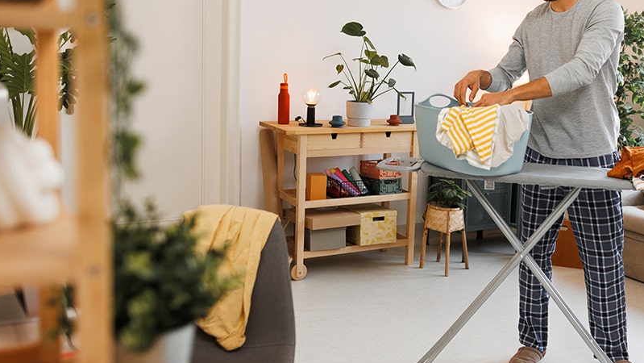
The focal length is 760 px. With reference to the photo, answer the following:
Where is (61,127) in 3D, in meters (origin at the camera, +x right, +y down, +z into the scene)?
(-1.36, -0.29, 4.08)

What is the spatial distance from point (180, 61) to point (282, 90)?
62 centimetres

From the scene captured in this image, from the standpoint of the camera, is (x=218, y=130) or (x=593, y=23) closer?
(x=593, y=23)

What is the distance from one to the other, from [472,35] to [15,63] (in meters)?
3.14

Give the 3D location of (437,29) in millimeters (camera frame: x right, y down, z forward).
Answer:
(796, -1051, 5148)

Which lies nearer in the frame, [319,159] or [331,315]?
[331,315]

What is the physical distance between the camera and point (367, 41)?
4.41 m

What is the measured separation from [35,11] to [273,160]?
3855mm

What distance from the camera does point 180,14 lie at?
4426 millimetres

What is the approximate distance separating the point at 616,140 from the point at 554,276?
172cm

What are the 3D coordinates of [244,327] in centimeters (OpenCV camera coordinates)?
(-22, 41, 218)

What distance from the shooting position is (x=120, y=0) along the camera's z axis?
3.02 ft

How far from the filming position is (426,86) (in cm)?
520

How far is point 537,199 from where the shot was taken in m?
3.05

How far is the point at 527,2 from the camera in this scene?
548 cm

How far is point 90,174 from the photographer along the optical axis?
2.86 ft

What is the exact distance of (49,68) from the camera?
1.20 metres

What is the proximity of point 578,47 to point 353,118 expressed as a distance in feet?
6.11

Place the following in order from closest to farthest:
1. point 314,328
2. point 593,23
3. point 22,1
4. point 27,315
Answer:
1. point 22,1
2. point 27,315
3. point 593,23
4. point 314,328

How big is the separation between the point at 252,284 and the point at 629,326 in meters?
2.28

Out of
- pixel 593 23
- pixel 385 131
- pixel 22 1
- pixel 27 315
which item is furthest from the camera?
pixel 385 131

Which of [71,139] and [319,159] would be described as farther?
[319,159]

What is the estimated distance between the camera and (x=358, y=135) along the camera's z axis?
4.40m
